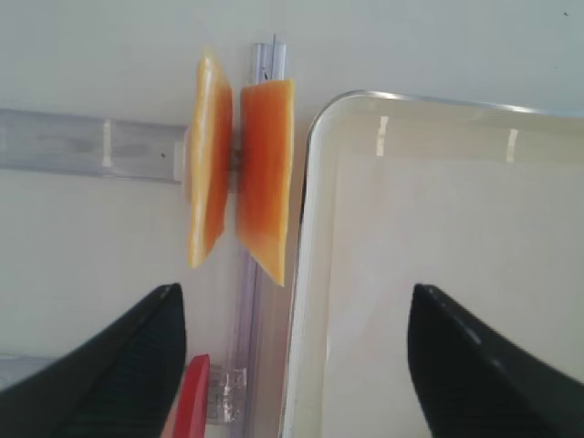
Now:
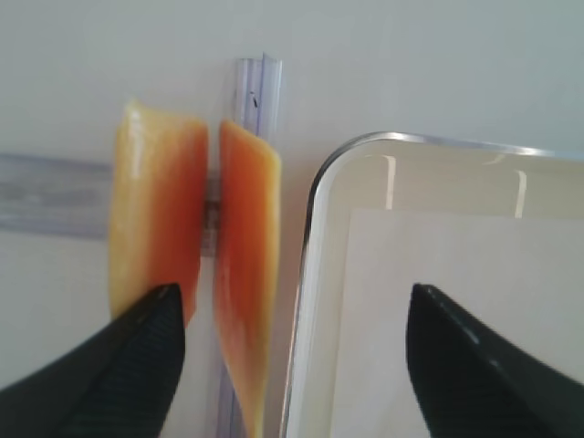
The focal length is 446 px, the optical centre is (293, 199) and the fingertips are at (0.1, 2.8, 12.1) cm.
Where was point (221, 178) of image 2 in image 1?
[242, 131]
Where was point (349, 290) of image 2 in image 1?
[341, 219]
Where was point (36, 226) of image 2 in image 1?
[98, 173]
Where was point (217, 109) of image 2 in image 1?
[238, 80]
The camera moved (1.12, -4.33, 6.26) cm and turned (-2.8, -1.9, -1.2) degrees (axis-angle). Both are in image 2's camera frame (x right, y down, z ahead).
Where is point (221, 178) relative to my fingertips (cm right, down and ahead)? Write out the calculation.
Match in image 1: (242, 131)
Lens distortion: small
With the camera's turn undone = (242, 131) rotated by (2.8, 1.9, 1.2) degrees = (258, 108)
Shift in y = 108 - 178 = -70 px
Pixels from centre = 108 - 199 = -91 px
Depth = (focal length × move down - pixels from centre × move ahead) / shift = (446 × (-4.33) - (-91) × 6.26) / (-70) = (-1931.18 - (-569.66)) / (-70) = -1361.52 / (-70) = 19.5 cm
Right of the camera = (x - centre x) × depth / focal length = (221 - 293) × 19.5 / 446 = -3.1 cm
Down from the camera = (y - centre y) × depth / focal length = (178 - 199) × 19.5 / 446 = -0.9 cm
From the fingertips = (right, down, depth) - fingertips = (-3.1, -0.9, 19.5) - (0.1, 2.8, 12.1) = (-3.2, -3.7, 7.4) cm
If I closed now, would that point be between the fingertips? no
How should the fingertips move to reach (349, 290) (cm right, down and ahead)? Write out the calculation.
Match in image 1: (341, 219)
Lens distortion: small
With the camera's turn undone = (341, 219) rotated by (2.8, 1.9, 1.2) degrees = (356, 198)
Shift in y = 198 - 290 = -92 px
Pixels from centre = 198 - 199 = -1 px
Depth = (focal length × move down - pixels from centre × move ahead) / shift = (446 × (-4.33) - (-1) × 6.26) / (-92) = (-1931.18 - (-6.26)) / (-92) = -1924.92 / (-92) = 20.9 cm
Right of the camera = (x - centre x) × depth / focal length = (349 - 293) × 20.9 / 446 = 2.6 cm
Down from the camera = (y - centre y) × depth / focal length = (290 - 199) × 20.9 / 446 = 4.3 cm
From the fingertips = (right, down, depth) - fingertips = (2.6, 4.3, 20.9) - (0.1, 2.8, 12.1) = (2.5, 1.5, 8.8) cm
If I closed now, would that point be between the fingertips? no
